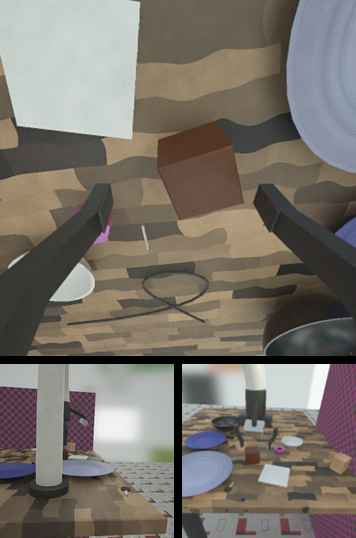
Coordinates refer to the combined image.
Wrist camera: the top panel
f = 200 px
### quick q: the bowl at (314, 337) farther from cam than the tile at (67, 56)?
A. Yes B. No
A

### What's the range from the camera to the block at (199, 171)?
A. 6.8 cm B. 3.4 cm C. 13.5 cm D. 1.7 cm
C

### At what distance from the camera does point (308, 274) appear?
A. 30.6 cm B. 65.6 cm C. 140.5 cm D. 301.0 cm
A

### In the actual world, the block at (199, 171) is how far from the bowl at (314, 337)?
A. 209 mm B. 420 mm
B

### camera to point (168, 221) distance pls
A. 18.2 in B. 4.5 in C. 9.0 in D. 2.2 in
C

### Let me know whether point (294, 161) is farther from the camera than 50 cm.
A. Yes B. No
B

